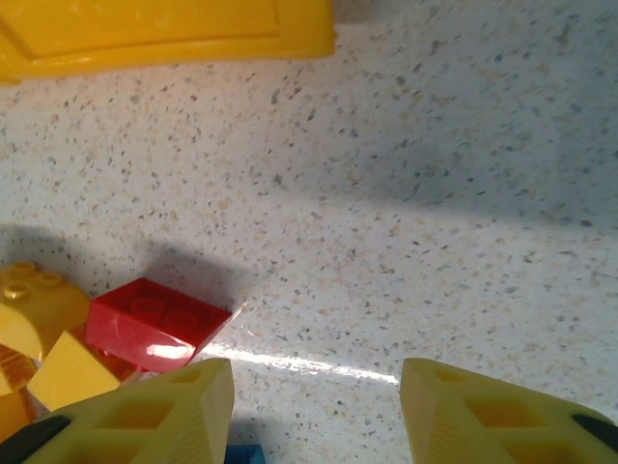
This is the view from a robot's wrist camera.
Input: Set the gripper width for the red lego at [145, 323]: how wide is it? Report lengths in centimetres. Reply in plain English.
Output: Something like 4.7 centimetres.
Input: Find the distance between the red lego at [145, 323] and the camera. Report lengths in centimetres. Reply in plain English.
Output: It's roughly 14.4 centimetres from the lens.
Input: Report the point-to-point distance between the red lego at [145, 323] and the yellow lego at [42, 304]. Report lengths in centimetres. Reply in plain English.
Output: Looks like 5.8 centimetres.
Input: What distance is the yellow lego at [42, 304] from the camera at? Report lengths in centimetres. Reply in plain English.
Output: About 16.4 centimetres.
